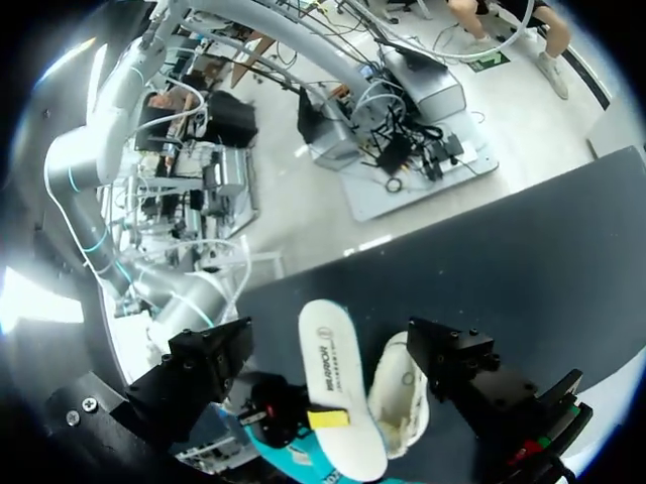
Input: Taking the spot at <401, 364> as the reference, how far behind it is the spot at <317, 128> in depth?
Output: 637 mm.
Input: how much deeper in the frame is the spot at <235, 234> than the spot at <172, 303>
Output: 1830 mm.
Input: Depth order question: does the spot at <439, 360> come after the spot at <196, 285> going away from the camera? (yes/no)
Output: No.
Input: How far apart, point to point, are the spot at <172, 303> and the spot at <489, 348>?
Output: 404 mm.
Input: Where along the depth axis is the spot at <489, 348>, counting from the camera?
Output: 58 mm.
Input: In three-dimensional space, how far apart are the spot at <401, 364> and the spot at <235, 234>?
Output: 2156 mm.
